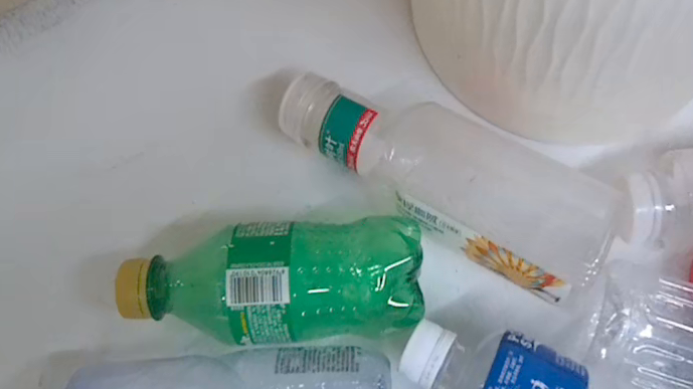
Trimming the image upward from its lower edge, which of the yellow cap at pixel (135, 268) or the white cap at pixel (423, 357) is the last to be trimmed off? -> the yellow cap
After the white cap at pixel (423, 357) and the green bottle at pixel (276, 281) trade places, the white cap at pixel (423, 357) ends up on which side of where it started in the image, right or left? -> left
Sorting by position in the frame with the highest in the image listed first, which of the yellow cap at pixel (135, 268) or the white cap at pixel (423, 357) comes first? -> the yellow cap
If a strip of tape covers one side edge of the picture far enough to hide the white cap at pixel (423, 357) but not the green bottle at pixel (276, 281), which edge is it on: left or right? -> right
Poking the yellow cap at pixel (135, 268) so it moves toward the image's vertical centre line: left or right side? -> left
